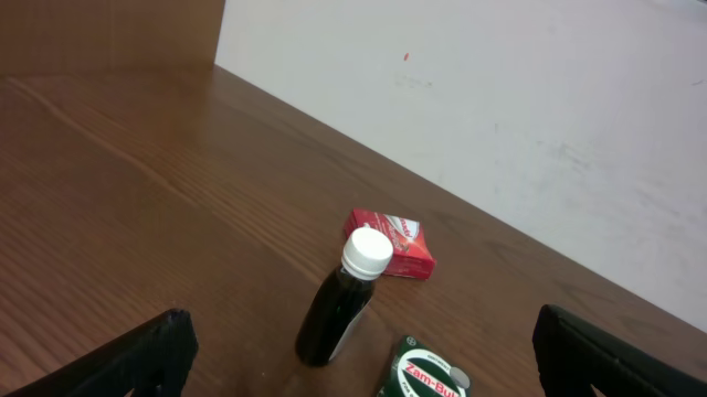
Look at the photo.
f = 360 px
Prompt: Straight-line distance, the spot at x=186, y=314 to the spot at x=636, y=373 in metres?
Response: Approximately 0.099 m

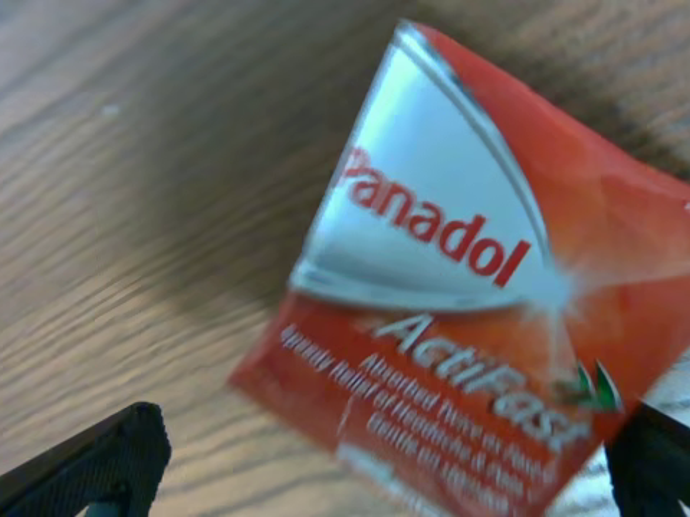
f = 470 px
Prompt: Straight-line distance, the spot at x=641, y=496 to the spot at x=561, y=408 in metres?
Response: Approximately 0.023 m

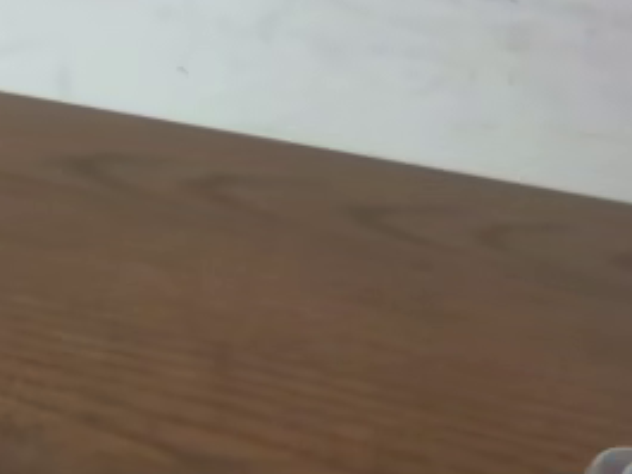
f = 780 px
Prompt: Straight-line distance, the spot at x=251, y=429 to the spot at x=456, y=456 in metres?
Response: Approximately 0.096 m

